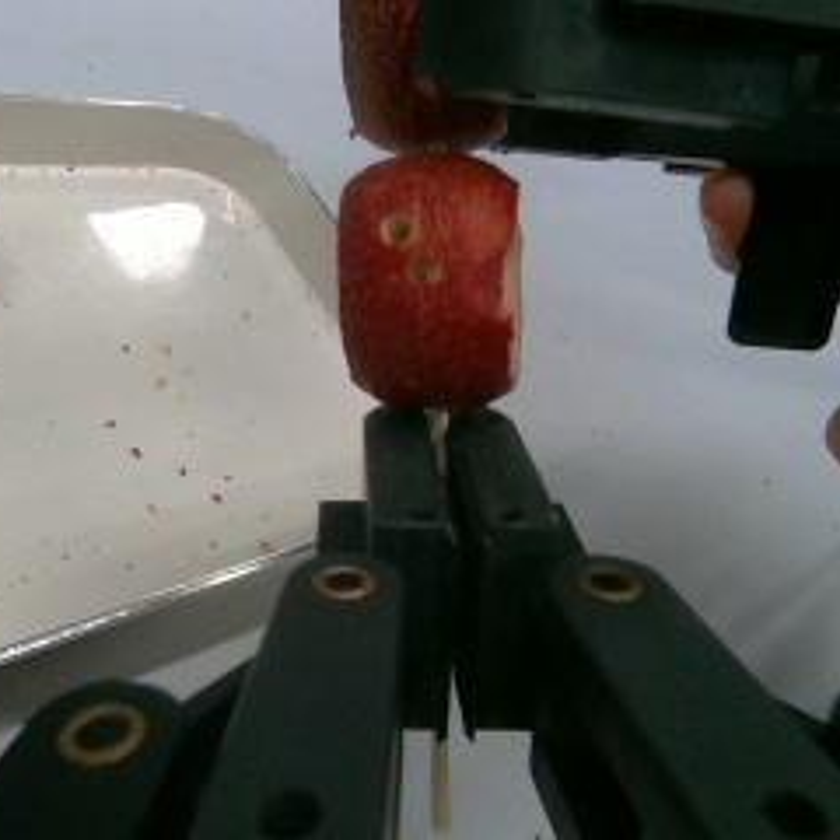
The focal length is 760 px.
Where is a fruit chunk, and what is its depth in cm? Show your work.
Location: (428, 208)
Edges: (428, 155), (428, 407)
Apparent size = 407 - 155 = 252 px
True size ≈ 2.8 cm
Depth = focal length · true size / apparent size = 760 · 2.8 / 252 = 8.4 cm
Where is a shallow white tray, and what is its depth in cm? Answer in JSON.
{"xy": [15, 456], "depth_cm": 15.2}
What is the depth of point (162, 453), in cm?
16.6
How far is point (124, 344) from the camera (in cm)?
18.2
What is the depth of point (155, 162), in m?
0.234
